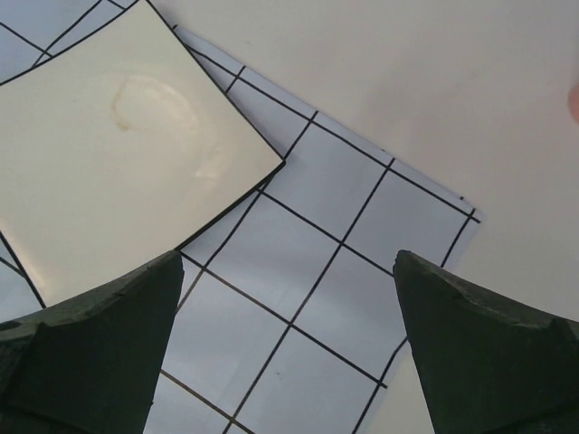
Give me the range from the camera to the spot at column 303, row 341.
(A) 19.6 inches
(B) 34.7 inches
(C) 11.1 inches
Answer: (C)
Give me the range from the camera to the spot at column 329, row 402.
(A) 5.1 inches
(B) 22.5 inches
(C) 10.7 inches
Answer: (C)
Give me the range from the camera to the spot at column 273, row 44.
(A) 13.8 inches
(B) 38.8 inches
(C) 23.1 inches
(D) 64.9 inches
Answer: (A)
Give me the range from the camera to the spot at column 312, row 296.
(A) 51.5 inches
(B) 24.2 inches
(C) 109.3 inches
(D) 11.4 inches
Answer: (D)
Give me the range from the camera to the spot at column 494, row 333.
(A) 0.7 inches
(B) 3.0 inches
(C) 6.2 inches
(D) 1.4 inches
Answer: (B)
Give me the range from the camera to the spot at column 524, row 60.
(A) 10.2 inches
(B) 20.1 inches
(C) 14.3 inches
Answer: (C)
